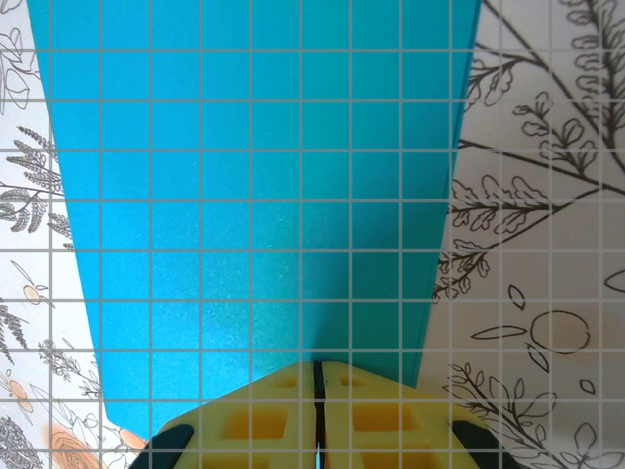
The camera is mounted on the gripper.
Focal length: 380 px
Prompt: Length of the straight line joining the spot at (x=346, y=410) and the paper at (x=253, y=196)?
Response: Just about 5 cm.

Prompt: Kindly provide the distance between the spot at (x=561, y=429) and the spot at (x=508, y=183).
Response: They're about 5 cm apart.

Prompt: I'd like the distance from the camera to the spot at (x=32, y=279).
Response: Somewhere near 13 cm.

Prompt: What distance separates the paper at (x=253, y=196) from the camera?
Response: It's about 8 cm away.

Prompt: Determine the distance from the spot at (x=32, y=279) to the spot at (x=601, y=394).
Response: Approximately 16 cm.

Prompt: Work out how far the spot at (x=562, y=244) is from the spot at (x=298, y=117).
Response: It comes to 5 cm.

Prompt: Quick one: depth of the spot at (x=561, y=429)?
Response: 7 cm or so.

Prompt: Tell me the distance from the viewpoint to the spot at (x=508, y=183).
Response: Roughly 6 cm.

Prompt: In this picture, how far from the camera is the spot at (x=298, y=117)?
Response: Roughly 7 cm from the viewpoint.

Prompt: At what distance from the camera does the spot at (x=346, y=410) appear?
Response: It's about 7 cm away.

